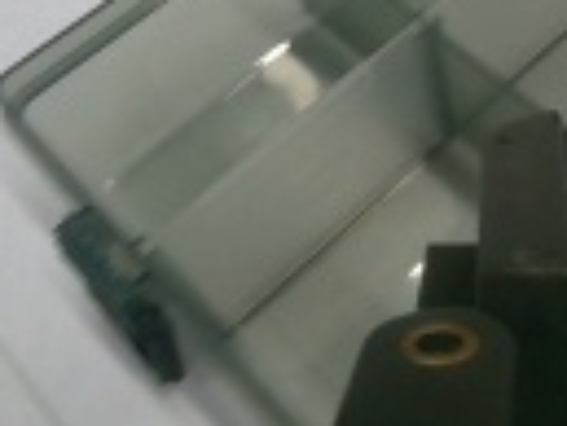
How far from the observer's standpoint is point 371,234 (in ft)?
0.656

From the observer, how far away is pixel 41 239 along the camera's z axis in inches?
8.77

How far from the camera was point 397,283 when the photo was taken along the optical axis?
19.3cm

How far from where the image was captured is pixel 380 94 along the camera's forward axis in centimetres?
17.7

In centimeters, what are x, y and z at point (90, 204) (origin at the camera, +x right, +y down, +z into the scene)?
(-3.1, -0.2, 17.6)

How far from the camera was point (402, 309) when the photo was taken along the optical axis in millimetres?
191

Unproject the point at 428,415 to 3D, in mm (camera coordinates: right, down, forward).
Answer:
(10, 13, 63)

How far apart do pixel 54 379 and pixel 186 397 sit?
1.09 inches

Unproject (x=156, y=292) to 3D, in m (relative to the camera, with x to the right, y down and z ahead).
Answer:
(-0.020, 0.013, 0.171)

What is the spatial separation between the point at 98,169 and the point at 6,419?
54mm

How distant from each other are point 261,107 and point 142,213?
0.111 ft

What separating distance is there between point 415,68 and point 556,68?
0.044m

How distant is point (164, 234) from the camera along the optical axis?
167 millimetres

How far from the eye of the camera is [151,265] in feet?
0.542

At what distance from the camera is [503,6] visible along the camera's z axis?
7.28 inches

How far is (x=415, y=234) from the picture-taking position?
19.7 centimetres
